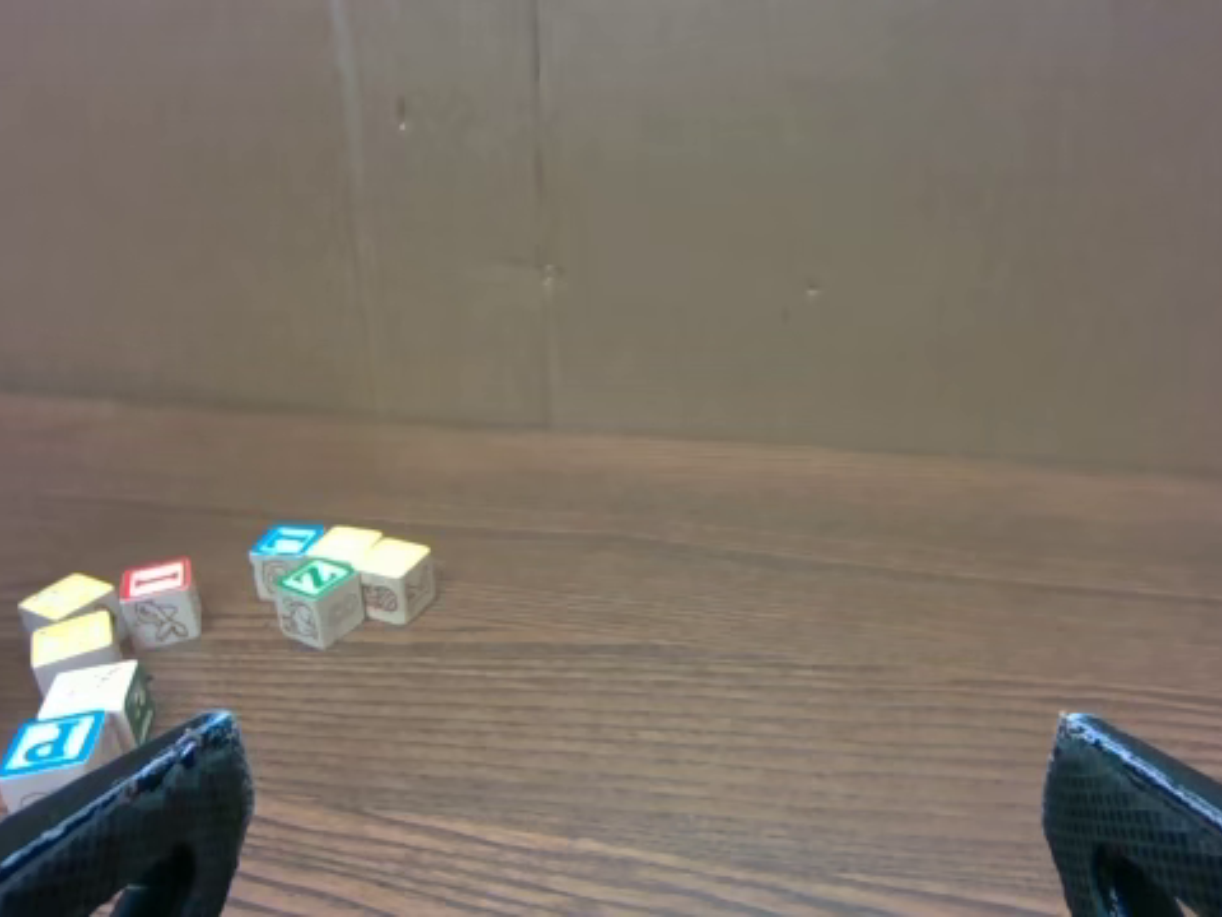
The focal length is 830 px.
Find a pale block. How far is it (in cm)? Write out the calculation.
Pixel: (159, 584)
Endpoints: (151, 567), (169, 643)
Size in the image = sqrt((169 - 151)^2 + (643 - 567)^2) = 78 px
True size: about 3.9 cm
Depth = focal length * true size / size in the image = 830 * 3.9 / 78 = 41.5 cm
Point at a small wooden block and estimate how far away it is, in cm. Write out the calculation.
Pixel: (398, 564)
Endpoints: (395, 541), (395, 625)
Size in the image = 625 - 541 = 84 px
True size: about 4.3 cm
Depth = focal length * true size / size in the image = 830 * 4.3 / 84 = 42.5 cm
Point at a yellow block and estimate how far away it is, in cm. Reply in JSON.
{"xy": [80, 635], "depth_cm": 36.6}
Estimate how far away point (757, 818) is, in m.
0.32
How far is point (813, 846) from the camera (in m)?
0.30
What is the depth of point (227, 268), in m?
0.64
